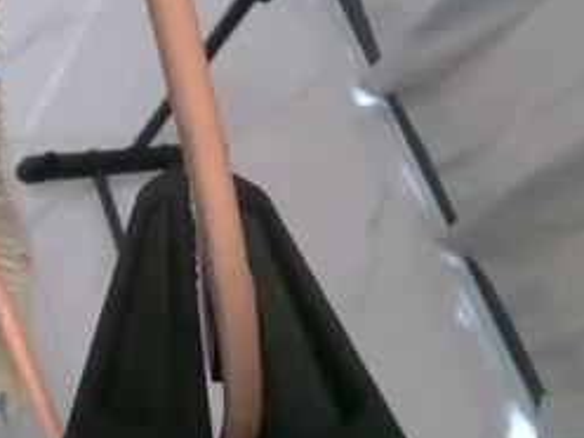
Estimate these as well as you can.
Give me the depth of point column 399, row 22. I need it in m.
1.742 meters
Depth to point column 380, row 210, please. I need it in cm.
162.0 centimeters
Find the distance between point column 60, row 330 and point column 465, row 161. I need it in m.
0.943 meters
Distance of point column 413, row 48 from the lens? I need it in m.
1.688 meters
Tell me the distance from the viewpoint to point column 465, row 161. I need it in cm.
168.0 centimeters
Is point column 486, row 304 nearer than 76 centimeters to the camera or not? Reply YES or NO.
NO
